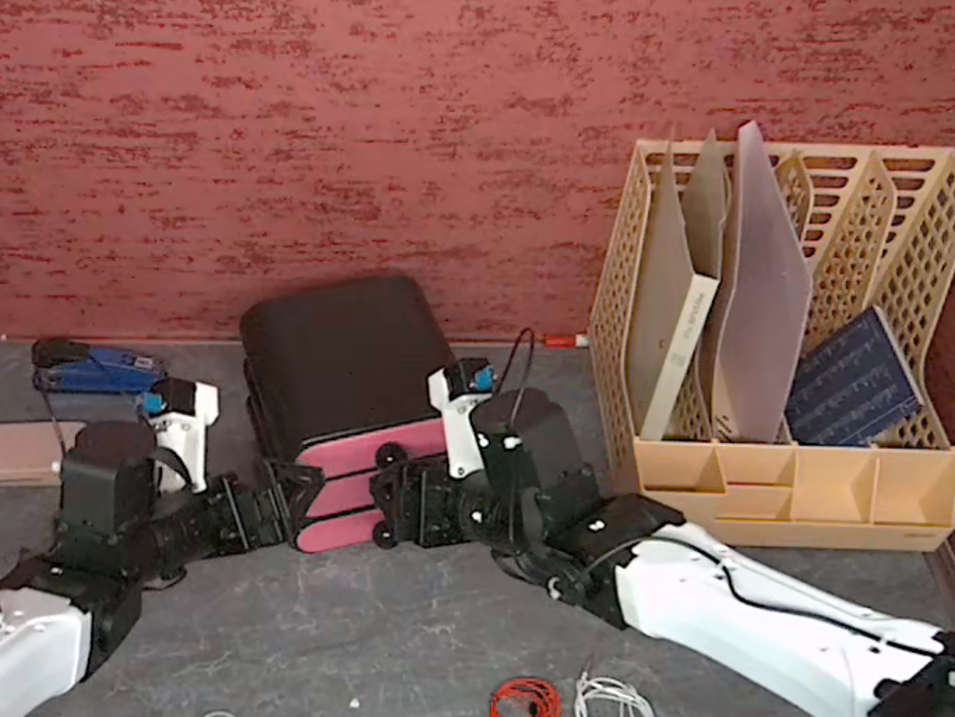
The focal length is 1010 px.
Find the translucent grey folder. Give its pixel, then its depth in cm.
(760, 327), 104.5 cm
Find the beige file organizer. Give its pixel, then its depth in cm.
(763, 327), 104.0 cm
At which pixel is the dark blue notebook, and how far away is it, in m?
(852, 385), 1.039 m
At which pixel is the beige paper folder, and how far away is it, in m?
(691, 199), 1.053 m
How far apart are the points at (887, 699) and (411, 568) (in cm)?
59.0
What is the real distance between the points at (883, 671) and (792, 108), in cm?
71.7
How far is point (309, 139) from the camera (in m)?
1.04
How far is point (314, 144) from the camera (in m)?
1.05
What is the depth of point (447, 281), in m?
1.20
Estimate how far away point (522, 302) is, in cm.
121.9
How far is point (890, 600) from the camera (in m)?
1.02
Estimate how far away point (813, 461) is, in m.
1.04
